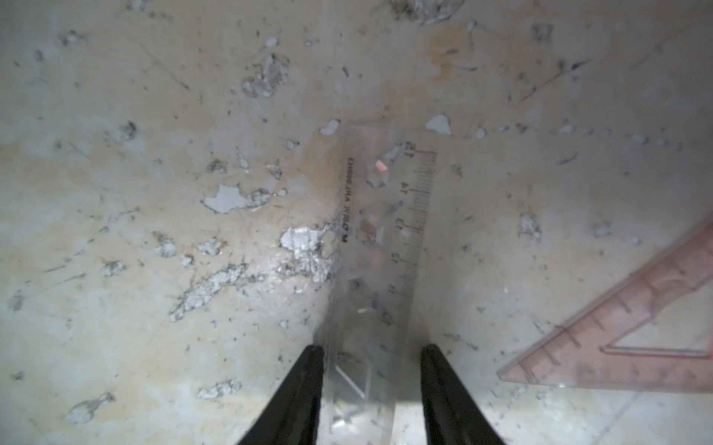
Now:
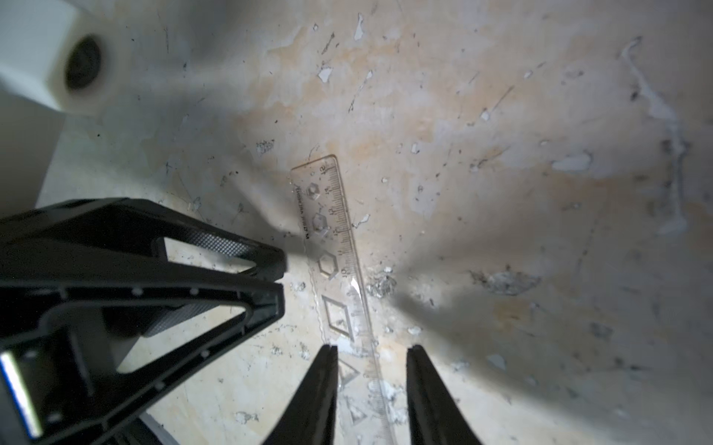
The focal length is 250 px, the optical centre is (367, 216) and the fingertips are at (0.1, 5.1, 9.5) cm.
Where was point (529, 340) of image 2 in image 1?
[471, 78]
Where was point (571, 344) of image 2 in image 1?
[515, 63]
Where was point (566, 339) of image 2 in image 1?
[510, 59]
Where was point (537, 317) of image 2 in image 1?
[477, 40]
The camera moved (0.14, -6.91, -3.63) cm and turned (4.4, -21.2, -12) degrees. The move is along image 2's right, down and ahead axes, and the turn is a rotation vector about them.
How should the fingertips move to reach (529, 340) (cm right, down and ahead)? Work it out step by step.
Match in image 1: (471, 78)
Lens distortion: small
Corrected for the turn = (471, 78) rotated by (-4.4, 21.2, 12) degrees = (633, 107)
Parallax in y = 107 - 340 = -233 px
Pixels from centre = 107 - 216 = -109 px
Depth = (focal length * move down - pixels from centre * move ahead) / parallax = (250 * (-6.91) - (-109) * (-3.63)) / (-233) = (-1727.5 - 395.67) / (-233) = -2123.17 / (-233) = 9.1 cm
Right of the camera ≈ 5.9 cm
Down from the camera ≈ 4.3 cm
Offset = (right, down, depth) - fingertips = (5.9, 4.3, 9.1) - (0.1, 5.1, 9.5) = (5.8, -0.8, -0.4) cm
If I closed now, would that point be between the fingertips? no
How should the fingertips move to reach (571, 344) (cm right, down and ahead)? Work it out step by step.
Match in image 1: (515, 63)
Lens distortion: small
Corrected for the turn = (515, 63) rotated by (-4.4, 21.2, 12) degrees = (715, 89)
Parallax in y = 89 - 344 = -255 px
Pixels from centre = 89 - 216 = -127 px
Depth = (focal length * move down - pixels from centre * move ahead) / parallax = (250 * (-6.91) - (-127) * (-3.63)) / (-255) = (-1727.5 - 461.01) / (-255) = -2188.51 / (-255) = 8.6 cm
Right of the camera ≈ 7.0 cm
Down from the camera ≈ 4.1 cm
Offset = (right, down, depth) - fingertips = (7.0, 4.1, 8.6) - (0.1, 5.1, 9.5) = (6.9, -1.0, -0.9) cm
If I closed now, would that point be between the fingertips? no
